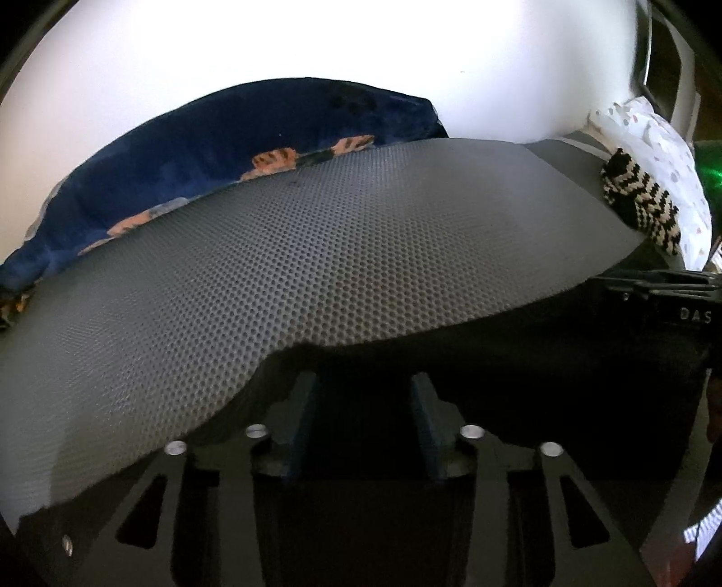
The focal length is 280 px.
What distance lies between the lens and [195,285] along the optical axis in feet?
0.632

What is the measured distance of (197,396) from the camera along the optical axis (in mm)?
140

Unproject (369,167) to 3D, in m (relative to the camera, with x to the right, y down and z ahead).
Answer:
(0.011, -0.160, 0.298)

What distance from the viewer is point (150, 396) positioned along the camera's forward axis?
0.137m

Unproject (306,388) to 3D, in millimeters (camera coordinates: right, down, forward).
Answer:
(-20, 32, 100)

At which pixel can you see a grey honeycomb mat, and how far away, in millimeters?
[316, 253], 212 millimeters

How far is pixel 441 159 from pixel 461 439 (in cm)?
34.9

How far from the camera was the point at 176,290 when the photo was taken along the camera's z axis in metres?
0.189

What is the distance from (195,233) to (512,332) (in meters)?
0.282

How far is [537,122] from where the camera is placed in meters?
0.465

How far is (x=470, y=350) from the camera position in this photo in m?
0.135

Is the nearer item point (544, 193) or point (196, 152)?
point (196, 152)

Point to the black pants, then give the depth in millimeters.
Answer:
(519, 361), 127 millimeters

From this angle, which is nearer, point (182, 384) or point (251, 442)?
point (251, 442)

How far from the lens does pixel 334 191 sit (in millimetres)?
266

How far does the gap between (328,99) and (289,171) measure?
10.1cm

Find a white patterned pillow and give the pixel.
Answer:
[664,149]

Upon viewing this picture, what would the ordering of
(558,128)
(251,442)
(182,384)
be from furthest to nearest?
(558,128), (182,384), (251,442)

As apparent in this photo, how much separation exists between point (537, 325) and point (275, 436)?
16.8 cm

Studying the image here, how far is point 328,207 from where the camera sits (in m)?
0.248
